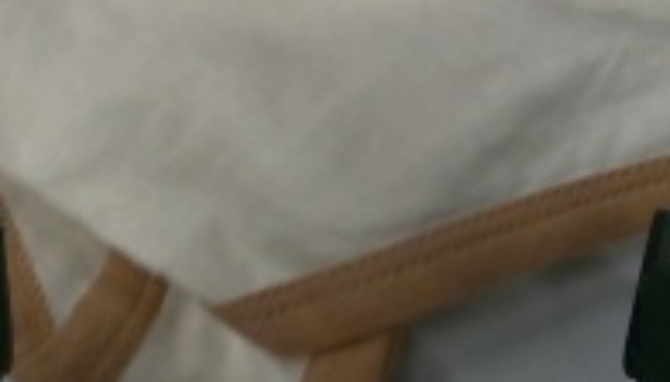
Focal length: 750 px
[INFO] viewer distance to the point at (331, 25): 133 mm
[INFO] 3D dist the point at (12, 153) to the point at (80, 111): 14 mm
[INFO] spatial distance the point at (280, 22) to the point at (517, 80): 42 mm
